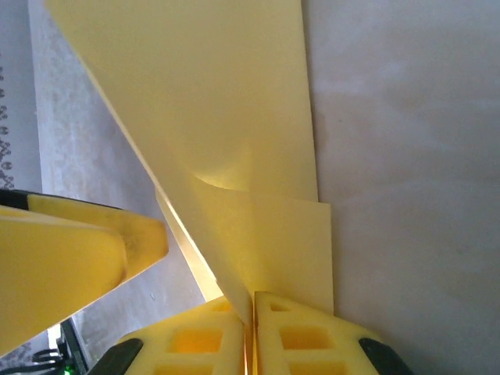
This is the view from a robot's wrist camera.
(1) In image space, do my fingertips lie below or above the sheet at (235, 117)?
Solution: below
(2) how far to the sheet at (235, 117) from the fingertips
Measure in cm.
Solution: 5.7 cm
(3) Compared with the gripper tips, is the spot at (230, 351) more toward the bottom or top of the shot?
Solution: bottom
